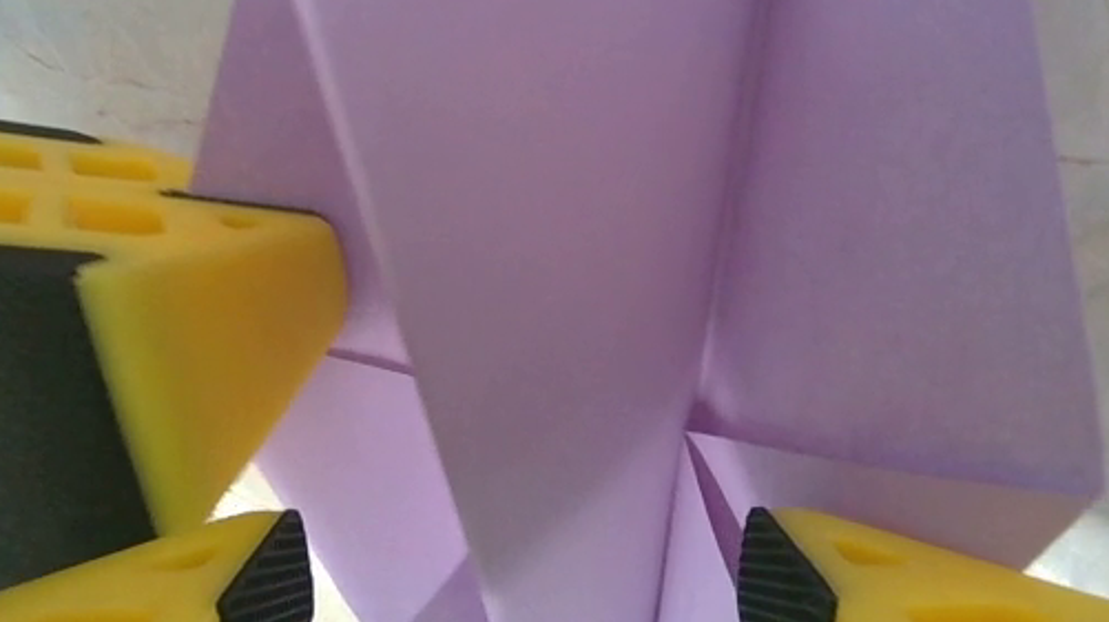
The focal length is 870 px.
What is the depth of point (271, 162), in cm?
11.0
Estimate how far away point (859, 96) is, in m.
0.097
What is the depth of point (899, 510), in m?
0.102
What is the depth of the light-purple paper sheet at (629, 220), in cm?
10.2
